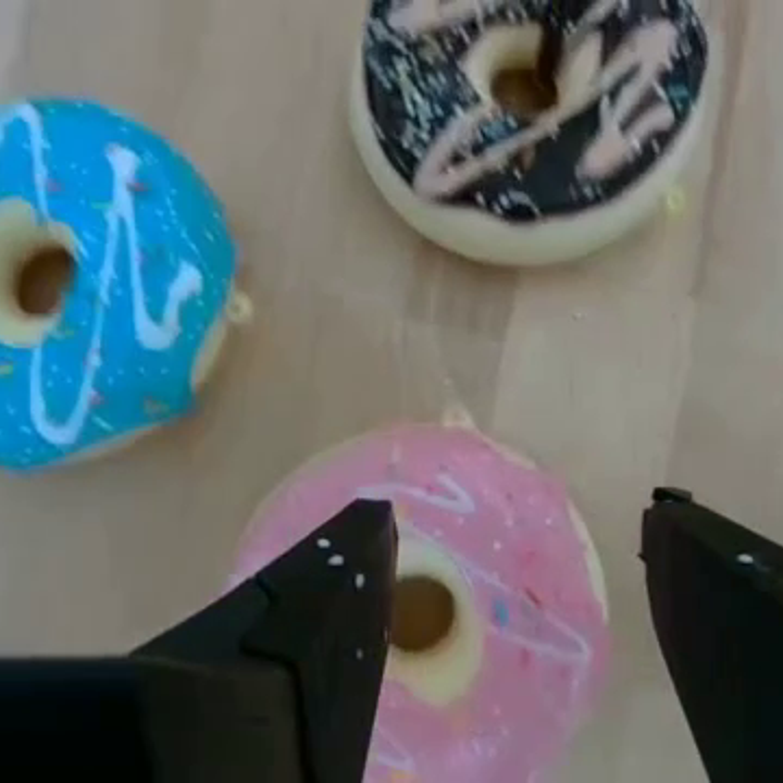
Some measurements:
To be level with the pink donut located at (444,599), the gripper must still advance 3.1cm.
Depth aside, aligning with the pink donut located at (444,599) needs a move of 1.2cm left and 3.9cm down.
